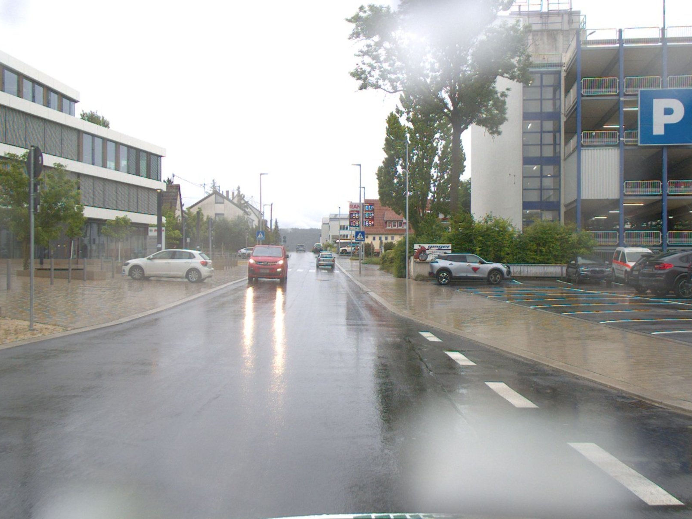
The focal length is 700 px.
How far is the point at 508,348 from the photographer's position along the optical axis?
39.7 ft

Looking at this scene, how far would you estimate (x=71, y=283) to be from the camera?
86.2ft

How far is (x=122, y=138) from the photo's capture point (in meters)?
80.2

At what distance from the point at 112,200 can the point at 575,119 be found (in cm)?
5180

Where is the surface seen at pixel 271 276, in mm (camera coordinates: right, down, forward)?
(-3920, 838, 37000)

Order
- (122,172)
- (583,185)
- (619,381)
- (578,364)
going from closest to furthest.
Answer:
(619,381) < (578,364) < (583,185) < (122,172)

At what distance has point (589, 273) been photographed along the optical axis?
3489 cm

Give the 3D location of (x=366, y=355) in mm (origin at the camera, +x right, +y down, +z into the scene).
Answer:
(1568, 6889, 52661)

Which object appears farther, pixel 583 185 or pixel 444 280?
pixel 583 185

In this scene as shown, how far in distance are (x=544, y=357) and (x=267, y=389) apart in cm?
503

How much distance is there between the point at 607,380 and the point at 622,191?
3687 centimetres

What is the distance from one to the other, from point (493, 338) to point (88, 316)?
8.62m

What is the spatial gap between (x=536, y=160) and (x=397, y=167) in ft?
36.9

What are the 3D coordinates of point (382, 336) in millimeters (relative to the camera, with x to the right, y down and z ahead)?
(2773, 5545, 52777)

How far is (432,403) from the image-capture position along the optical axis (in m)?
7.31

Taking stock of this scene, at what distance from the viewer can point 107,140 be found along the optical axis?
77814 mm

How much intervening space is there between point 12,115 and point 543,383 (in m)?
63.5

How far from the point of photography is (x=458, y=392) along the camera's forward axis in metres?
7.85

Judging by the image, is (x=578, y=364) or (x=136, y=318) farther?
(x=136, y=318)

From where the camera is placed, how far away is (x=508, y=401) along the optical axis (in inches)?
292

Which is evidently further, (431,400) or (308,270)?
(308,270)

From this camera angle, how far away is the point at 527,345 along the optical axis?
1230 centimetres

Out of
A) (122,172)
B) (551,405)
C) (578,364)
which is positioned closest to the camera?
(551,405)
